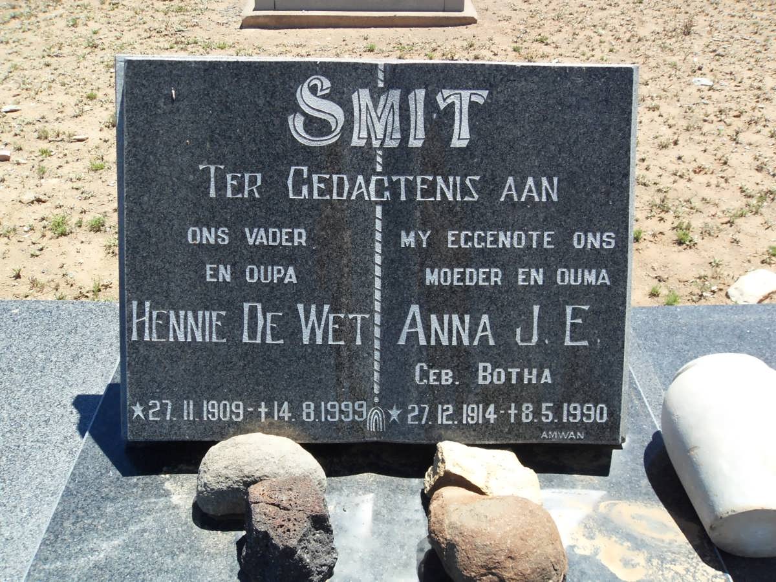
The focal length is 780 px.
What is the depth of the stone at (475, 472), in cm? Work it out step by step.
Edges: (424, 474), (538, 479)
Actual span ≈ 18.0 cm
Span in pixels = sqrt((538 - 424)^2 + (479 - 474)^2) = 114 px
Depth = focal length * actual span / span in pixels = 780 * 18.0 / 114 = 123.2 cm
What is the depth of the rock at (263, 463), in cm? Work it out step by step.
Edges: (196, 500), (319, 463)
Actual span ≈ 20.1 cm
Span in pixels = sqrt((319 - 196)^2 + (500 - 463)^2) = 128 px
Depth = focal length * actual span / span in pixels = 780 * 20.1 / 128 = 122.5 cm
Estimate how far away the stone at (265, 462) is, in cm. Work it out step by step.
Edges: (196, 501), (320, 464)
Actual span ≈ 20.1 cm
Span in pixels = sqrt((320 - 196)^2 + (501 - 464)^2) = 129 px
Depth = focal length * actual span / span in pixels = 780 * 20.1 / 129 = 121.5 cm
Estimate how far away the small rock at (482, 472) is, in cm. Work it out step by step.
Edges: (424, 474), (538, 479)
Actual span ≈ 18.0 cm
Span in pixels = sqrt((538 - 424)^2 + (479 - 474)^2) = 114 px
Depth = focal length * actual span / span in pixels = 780 * 18.0 / 114 = 123.2 cm
